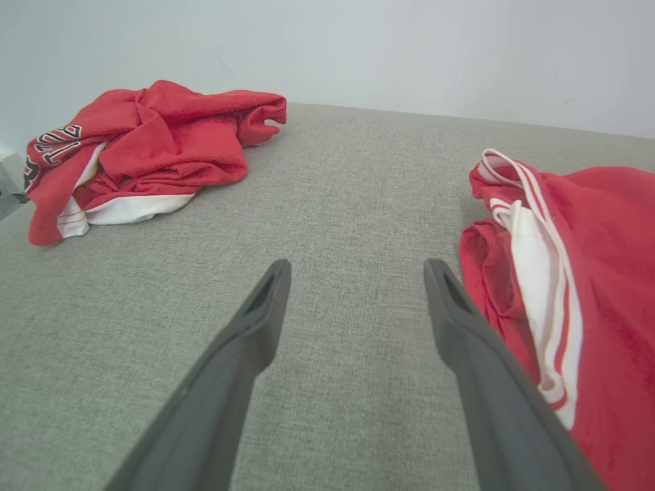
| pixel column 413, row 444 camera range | 13.7 centimetres. |
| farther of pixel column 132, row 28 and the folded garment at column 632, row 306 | Pixel column 132, row 28. |
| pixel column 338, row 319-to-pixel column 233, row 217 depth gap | 6.4 centimetres. |
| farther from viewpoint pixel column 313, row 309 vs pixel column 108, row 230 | Pixel column 108, row 230. |
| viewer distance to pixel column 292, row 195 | 25.6 centimetres. |
